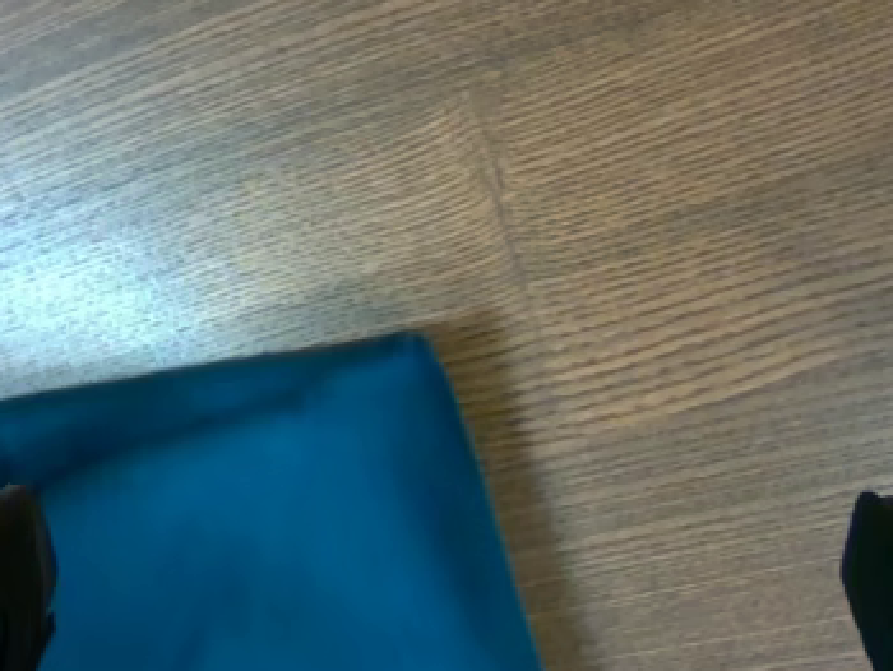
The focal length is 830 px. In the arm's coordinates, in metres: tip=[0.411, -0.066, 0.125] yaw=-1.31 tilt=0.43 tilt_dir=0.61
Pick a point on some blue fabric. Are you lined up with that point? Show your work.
Blue fabric: pixel (279, 549)
Going straight down, the gripper lands at: (546, 341)
Gap right in the image ≈ -0.072 m
Gap up in the image ≈ -0.058 m
Image right, in the arm's axes = (cos(yaw), sin(yaw)) = (cos(-1.31), sin(-1.31)) = (0.258, -0.966)
Image up, in the arm's axes = (-sin(yaw), cos(yaw)) = (0.966, 0.258)
Move = gap right * image right + gap up * image up = -0.072 * (0.258, -0.966) + (-0.058) * (0.966, 0.258) = (-0.075, 0.055) m
Goal = tip + move = (0.411, -0.066) + (-0.075, 0.055) = (0.336, -0.011) m
Length of the move = sqrt((-0.075)^2 + 0.055^2) = 0.093 m
Lined up (within 0.02 m)? 0.093 >= 0.02, so no
